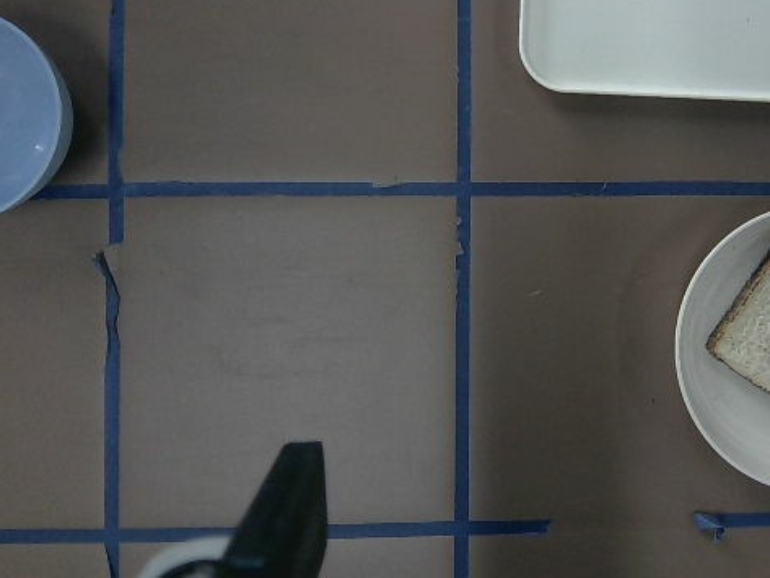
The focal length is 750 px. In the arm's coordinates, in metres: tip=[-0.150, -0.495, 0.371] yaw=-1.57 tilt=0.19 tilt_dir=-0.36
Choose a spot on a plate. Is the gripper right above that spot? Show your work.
Plate: at (748, 427)
Going straight down, the gripper lands at: (477, 306)
Gap right in the picture ≈ 0.188 m
Gap up in the picture ≈ -0.089 m
Picture right, in the arm's axes = (cos(yaw), sin(yaw)) = (cos(-1.57), sin(-1.57)) = (0.001, -1.000)
Picture up, in the arm's axes = (-sin(yaw), cos(yaw)) = (1.000, 0.001)
Move = gap right × picture right + gap up × picture up = 0.188 × (0.001, -1.000) + (-0.089) × (1.000, 0.001) = (-0.089, -0.188) m
New position = tip + move = (-0.150, -0.495) + (-0.089, -0.188) = (-0.239, -0.683) m
Length of the move = √((-0.089)² + (-0.188)²) = 0.208 m
Lined up (within 0.02 m)? 0.208 ≥ 0.02, so no
